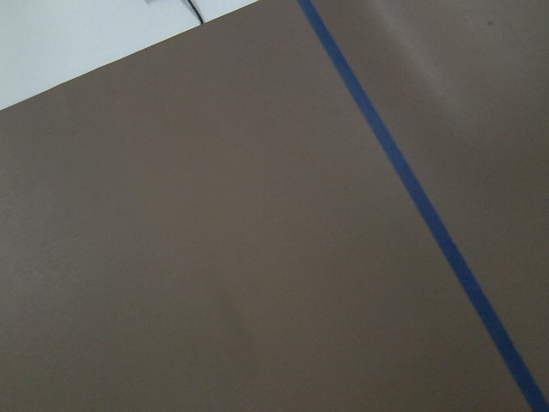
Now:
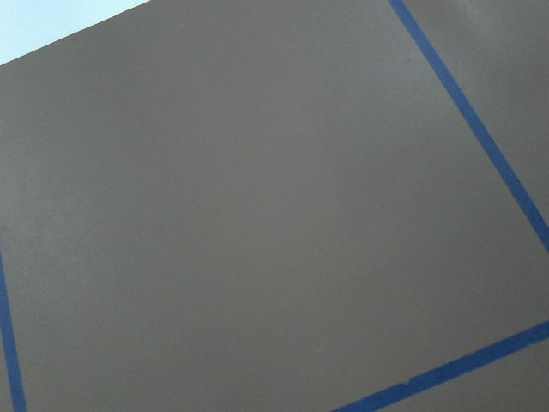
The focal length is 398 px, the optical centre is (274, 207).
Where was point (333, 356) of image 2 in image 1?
out of view
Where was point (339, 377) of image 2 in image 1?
out of view
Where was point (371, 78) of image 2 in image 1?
[337, 141]
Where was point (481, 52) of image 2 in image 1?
[459, 114]
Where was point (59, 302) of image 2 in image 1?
out of view
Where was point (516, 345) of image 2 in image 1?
out of view
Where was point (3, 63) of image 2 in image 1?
out of view
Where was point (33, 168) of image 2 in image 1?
out of view
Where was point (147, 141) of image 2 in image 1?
[96, 204]
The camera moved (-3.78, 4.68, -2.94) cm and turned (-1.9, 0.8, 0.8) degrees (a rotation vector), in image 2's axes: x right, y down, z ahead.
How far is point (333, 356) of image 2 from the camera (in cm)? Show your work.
Same point in image 1: out of view, so can't triangulate
Depth by eye ~ 28.0 cm
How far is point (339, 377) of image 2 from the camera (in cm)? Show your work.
Same point in image 1: out of view, so can't triangulate
Depth by eye ~ 27.6 cm
